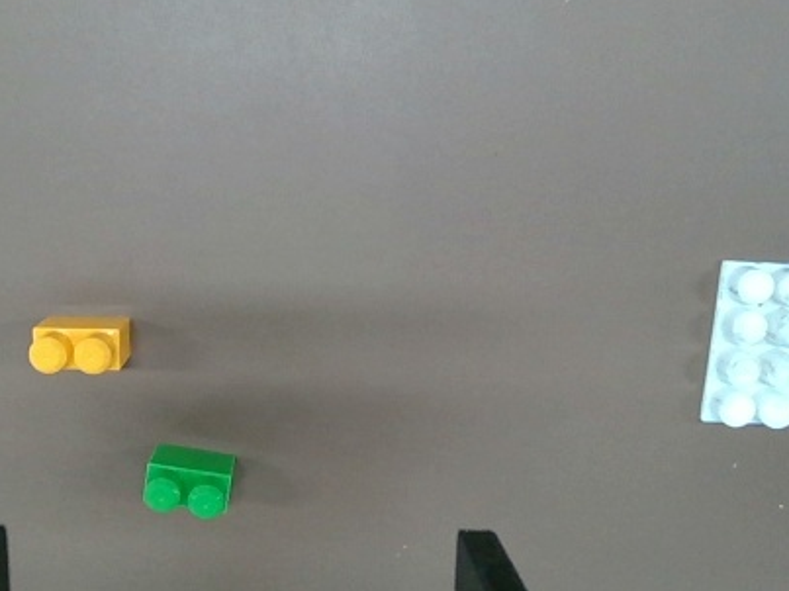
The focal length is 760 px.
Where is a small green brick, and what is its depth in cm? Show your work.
Position in the image: (188, 476)
Endpoints: (148, 475), (229, 488)
Size in pixels = sqrt((229 - 148)^2 + (488 - 475)^2) = 82 px
Actual size ≈ 6.0 cm
Depth = focal length * actual size / size in pixels = 760 * 6.0 / 82 = 55.6 cm
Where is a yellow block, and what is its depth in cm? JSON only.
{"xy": [71, 343], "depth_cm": 52.9}
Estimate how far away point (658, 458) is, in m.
0.595
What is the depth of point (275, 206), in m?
0.561
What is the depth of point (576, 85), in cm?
54.7
